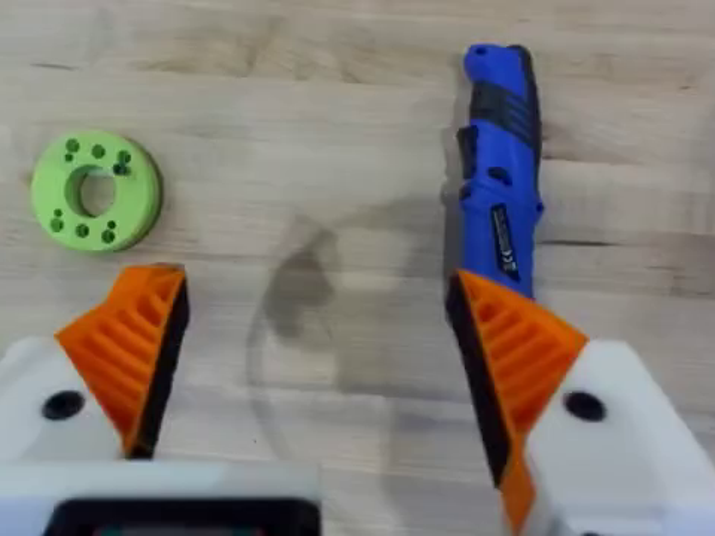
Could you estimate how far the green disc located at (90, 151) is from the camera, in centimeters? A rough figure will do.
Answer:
about 39 cm
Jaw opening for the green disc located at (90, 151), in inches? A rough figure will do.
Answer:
about 4 in
